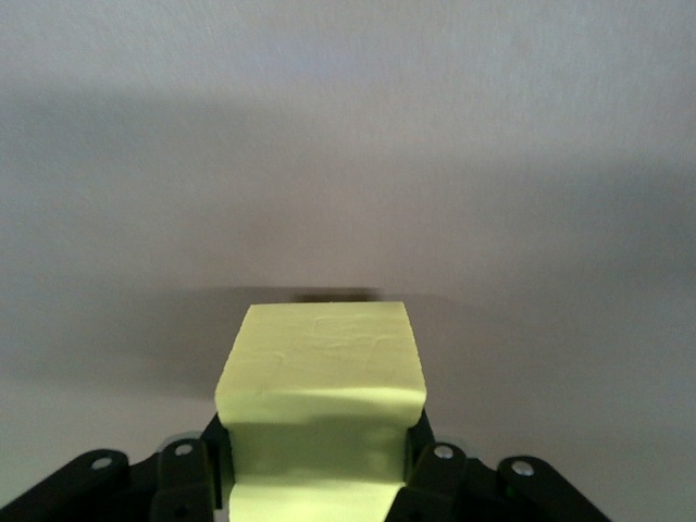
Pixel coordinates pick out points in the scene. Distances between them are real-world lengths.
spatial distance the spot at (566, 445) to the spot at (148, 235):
23.7 cm
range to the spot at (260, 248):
18.7 cm
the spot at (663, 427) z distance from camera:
22.0 cm
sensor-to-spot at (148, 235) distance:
18.5 cm
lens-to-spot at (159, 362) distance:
21.1 cm
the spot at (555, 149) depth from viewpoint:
16.8 cm
